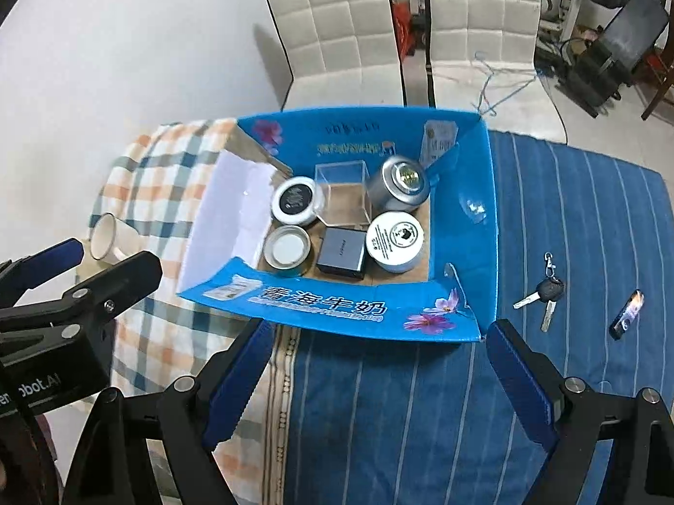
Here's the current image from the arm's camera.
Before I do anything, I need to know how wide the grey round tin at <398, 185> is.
7.3 cm.
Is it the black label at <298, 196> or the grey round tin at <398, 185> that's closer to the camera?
The grey round tin.
